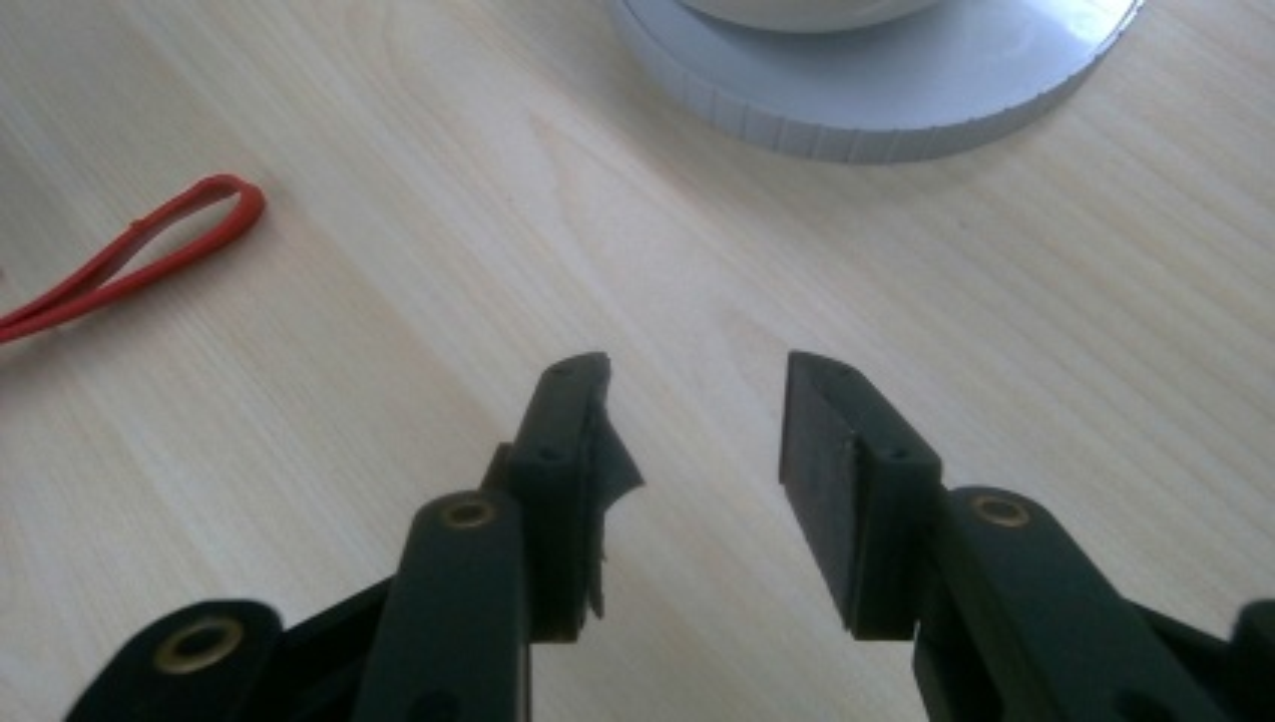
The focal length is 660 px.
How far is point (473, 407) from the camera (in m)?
0.174
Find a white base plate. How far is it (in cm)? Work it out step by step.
Pixel: (909, 88)
Opposite edges: (657, 81), (1081, 81)
Size in the image = 1081 - 657 = 424 px
Physical size ~ 11.5 cm
Depth = focal length * physical size / size in the image = 660 * 11.5 / 424 = 17.9 cm
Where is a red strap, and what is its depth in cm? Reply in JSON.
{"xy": [82, 293], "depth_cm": 19.0}
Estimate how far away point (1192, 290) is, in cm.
16.8
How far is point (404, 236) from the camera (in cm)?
19.0
